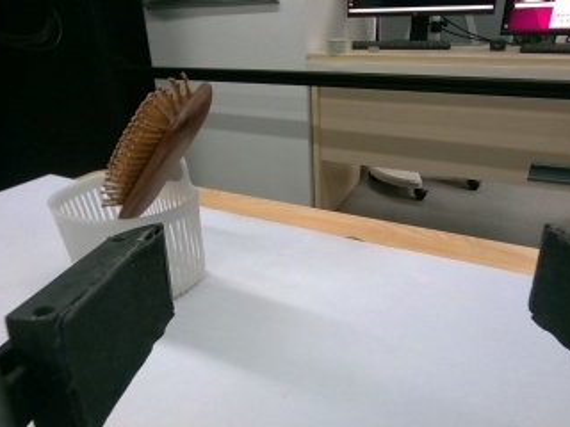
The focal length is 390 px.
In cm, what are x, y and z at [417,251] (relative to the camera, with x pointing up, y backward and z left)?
(-4.6, -45.8, -16.1)

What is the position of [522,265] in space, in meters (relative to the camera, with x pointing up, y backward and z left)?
(-0.060, -0.419, -0.270)

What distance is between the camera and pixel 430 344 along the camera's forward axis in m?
0.299

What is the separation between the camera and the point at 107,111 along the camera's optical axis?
1568 millimetres

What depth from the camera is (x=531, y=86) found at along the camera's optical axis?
89.5 centimetres

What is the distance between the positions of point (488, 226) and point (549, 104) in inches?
25.88

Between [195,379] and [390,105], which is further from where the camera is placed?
[390,105]

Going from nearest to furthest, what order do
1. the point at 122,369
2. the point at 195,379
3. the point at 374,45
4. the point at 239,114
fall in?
the point at 122,369 → the point at 195,379 → the point at 374,45 → the point at 239,114

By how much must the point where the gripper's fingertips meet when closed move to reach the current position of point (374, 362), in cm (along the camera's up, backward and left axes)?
(-10.6, -17.7, -5.1)

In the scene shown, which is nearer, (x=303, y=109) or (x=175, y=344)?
(x=175, y=344)

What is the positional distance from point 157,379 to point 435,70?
4.039ft

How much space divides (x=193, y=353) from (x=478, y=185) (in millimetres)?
1977

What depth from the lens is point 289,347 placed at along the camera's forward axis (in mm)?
309

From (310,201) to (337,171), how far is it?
230mm

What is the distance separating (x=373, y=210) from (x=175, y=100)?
5.329 ft

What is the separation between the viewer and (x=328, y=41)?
1.367m

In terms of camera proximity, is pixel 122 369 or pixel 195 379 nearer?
pixel 122 369

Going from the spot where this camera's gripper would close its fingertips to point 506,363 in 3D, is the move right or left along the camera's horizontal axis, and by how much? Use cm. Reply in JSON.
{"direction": "right", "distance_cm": 14.8}

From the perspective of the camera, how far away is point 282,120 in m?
1.566

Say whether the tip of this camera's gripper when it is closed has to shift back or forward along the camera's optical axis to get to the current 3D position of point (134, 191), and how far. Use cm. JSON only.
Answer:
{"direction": "forward", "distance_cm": 18.9}

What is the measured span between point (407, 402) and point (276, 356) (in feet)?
0.332

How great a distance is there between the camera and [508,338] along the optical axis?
0.974 feet

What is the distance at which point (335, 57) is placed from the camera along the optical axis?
4.446 ft

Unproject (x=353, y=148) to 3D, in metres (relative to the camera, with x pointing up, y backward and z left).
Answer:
(0.258, -1.523, -0.275)

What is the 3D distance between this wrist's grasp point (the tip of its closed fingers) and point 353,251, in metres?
0.326

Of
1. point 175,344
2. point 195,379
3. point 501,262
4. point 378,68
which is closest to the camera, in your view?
point 195,379

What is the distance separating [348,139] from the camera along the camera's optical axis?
1513 mm
